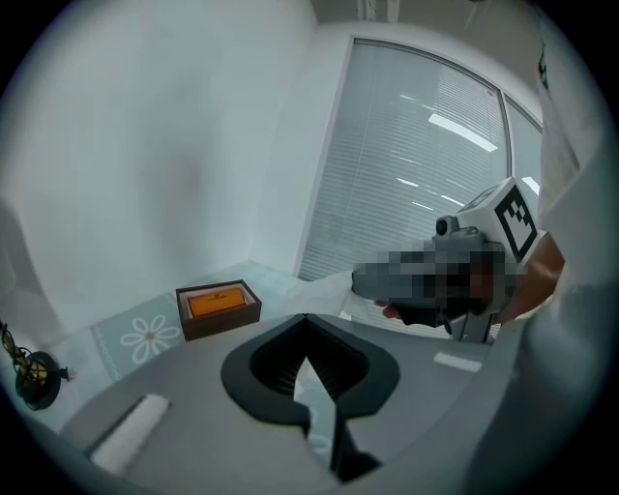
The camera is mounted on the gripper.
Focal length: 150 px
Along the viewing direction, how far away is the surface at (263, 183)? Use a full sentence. The estimated depth of the surface at (263, 183) from the camera is 73.9 centimetres.
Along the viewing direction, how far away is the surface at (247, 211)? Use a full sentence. The estimated depth of the surface at (247, 211) from the camera is 69.5 centimetres.
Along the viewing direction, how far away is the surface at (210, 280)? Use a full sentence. The estimated depth of the surface at (210, 280) from the camera is 51.6 centimetres.
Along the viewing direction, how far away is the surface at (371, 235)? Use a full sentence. The estimated depth of the surface at (371, 235) from the camera is 66.6 centimetres.
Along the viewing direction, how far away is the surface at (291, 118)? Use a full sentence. The estimated depth of the surface at (291, 118) from the camera is 65.6 centimetres.
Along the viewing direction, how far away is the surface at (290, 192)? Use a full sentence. The estimated depth of the surface at (290, 192) from the camera is 71.9 centimetres.
